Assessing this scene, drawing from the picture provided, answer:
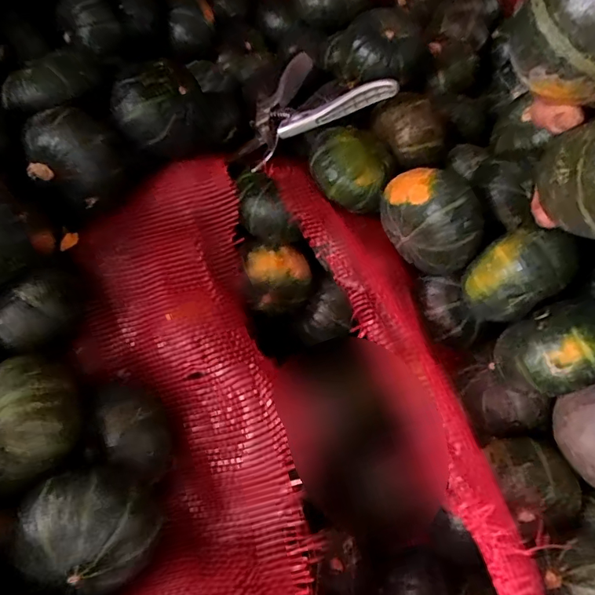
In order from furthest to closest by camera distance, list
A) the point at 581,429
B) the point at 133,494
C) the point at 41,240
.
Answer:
1. the point at 41,240
2. the point at 581,429
3. the point at 133,494

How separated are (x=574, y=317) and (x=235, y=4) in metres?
0.60

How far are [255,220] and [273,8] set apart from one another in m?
0.40

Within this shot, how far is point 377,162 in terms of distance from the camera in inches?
17.52

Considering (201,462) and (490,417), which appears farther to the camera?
(490,417)

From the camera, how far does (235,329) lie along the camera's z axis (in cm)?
40.3

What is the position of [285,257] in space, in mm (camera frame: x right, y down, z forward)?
(-12, -40, 473)

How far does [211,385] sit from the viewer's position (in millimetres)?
387

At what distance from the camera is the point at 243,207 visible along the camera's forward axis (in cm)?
45.1

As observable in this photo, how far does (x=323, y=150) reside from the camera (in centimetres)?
44.4

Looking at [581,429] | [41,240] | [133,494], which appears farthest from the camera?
[41,240]

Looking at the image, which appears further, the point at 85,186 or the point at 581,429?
the point at 85,186

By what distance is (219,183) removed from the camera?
0.46 metres

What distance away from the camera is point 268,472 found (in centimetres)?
36.6

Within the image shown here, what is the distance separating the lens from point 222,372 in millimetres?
382

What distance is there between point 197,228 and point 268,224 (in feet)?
0.22

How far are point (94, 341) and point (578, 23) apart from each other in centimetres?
38.9

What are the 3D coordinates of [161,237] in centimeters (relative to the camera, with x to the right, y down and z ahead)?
(-12.6, -5.6, 43.8)

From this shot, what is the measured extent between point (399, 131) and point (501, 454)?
31.6cm

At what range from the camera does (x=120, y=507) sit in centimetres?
30.8

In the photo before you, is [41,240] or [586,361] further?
[41,240]

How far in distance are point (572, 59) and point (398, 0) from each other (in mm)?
582

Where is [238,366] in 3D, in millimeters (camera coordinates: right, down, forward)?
(-48, 56, 381)
